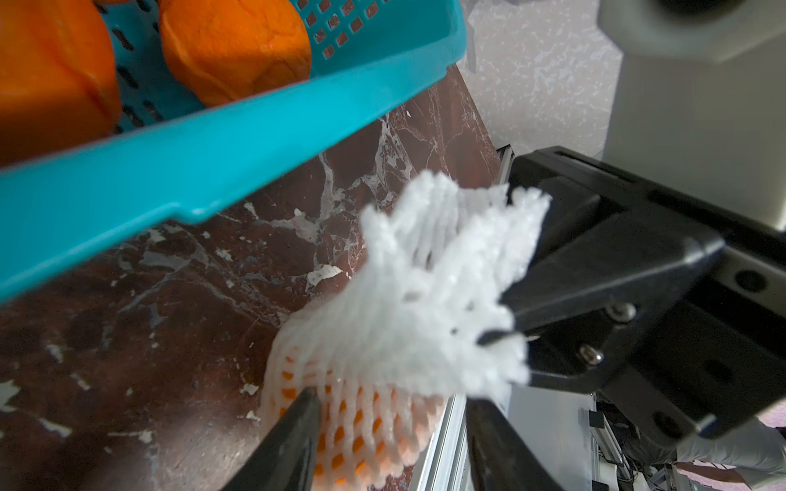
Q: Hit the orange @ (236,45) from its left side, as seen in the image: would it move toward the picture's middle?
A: yes
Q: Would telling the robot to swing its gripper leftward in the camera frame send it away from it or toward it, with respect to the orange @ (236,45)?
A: toward it
